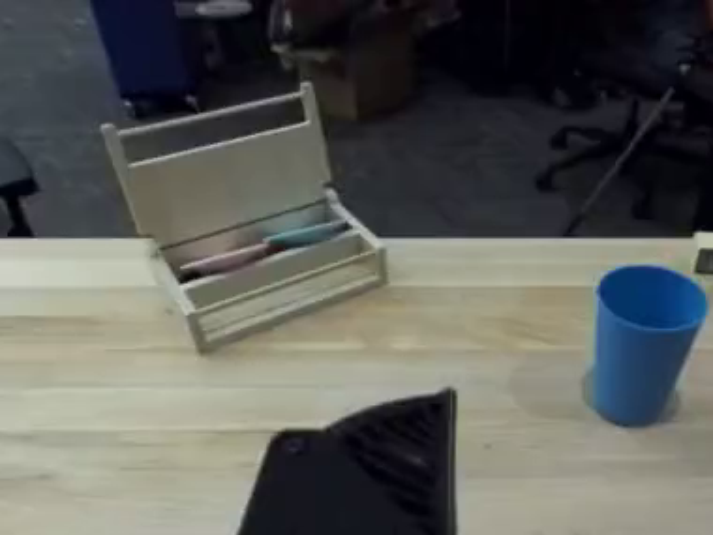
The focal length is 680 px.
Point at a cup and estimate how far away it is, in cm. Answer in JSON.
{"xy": [644, 344], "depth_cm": 44.7}
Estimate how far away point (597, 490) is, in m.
0.466
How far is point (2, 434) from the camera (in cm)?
51.0
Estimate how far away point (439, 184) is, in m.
2.742
